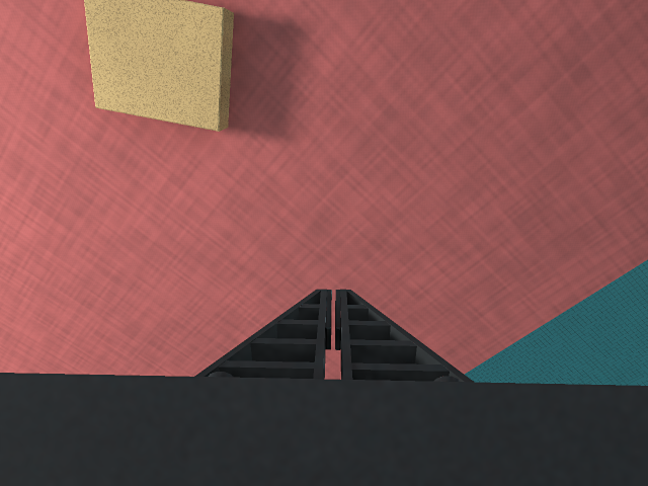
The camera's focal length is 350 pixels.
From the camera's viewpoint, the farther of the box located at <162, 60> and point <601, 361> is point <601, 361>.
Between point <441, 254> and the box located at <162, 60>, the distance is 26.3 cm.
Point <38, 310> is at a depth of 37.3 cm.
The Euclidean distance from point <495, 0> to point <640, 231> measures 21.9 cm.
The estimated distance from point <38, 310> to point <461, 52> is 46.3 cm.
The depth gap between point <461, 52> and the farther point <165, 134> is 3.8 cm.
